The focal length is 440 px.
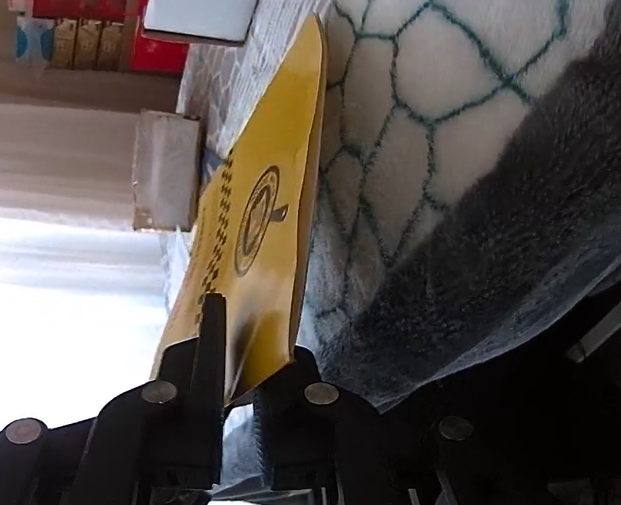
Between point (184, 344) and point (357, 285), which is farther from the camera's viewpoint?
point (357, 285)

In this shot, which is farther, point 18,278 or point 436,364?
point 18,278

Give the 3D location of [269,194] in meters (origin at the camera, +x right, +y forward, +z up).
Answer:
(-0.013, 0.136, 0.018)

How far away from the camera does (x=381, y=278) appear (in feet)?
0.38

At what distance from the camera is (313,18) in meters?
0.15

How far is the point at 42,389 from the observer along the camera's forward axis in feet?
2.00

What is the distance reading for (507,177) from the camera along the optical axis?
78mm

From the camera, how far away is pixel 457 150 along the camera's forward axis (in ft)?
0.29

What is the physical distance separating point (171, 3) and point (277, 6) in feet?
0.21

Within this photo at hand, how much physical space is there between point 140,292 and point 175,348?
66.6 cm

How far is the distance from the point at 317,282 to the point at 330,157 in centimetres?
4.2

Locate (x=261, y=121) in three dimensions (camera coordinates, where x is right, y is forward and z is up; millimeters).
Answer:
(-18, 165, 51)

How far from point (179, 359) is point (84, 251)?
0.64 meters

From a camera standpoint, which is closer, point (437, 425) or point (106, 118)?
point (437, 425)

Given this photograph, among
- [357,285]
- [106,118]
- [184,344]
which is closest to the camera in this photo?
[184,344]

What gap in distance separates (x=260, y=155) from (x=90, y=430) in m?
0.11

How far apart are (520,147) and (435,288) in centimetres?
3.6

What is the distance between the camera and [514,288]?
8.5cm

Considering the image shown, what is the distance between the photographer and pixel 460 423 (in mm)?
78

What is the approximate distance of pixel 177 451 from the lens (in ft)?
0.24

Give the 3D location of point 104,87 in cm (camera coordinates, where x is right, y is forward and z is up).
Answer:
(-42.5, 79.5, 34.3)

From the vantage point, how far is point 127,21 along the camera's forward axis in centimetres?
73.5

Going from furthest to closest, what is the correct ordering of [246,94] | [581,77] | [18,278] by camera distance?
[18,278] → [246,94] → [581,77]
